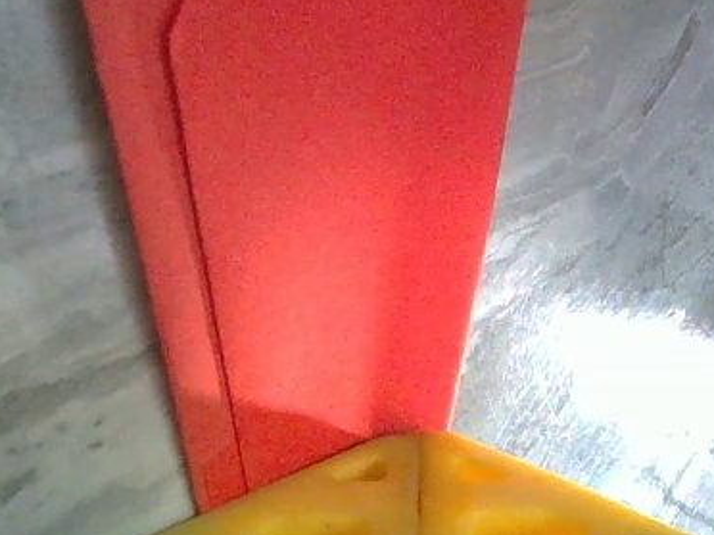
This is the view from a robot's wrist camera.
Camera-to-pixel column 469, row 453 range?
about 85 millimetres
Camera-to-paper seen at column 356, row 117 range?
about 71 millimetres
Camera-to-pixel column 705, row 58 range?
about 138 millimetres
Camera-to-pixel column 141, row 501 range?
about 69 millimetres
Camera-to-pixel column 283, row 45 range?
about 62 millimetres
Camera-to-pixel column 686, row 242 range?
about 160 millimetres
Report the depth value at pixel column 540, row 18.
about 93 millimetres
